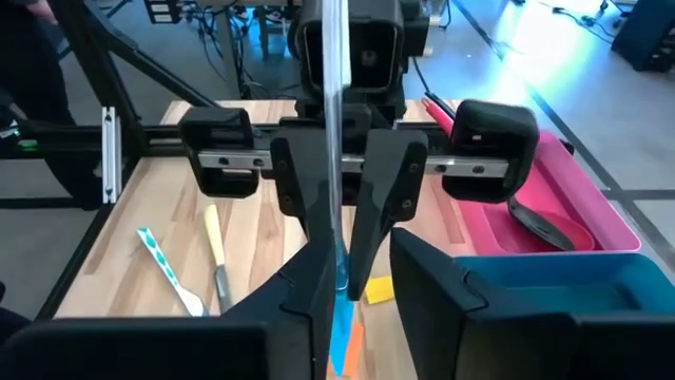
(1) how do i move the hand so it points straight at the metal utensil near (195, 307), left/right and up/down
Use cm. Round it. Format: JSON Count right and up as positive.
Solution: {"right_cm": -18, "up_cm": -23}
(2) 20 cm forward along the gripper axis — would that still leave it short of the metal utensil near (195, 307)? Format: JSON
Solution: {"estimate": true}
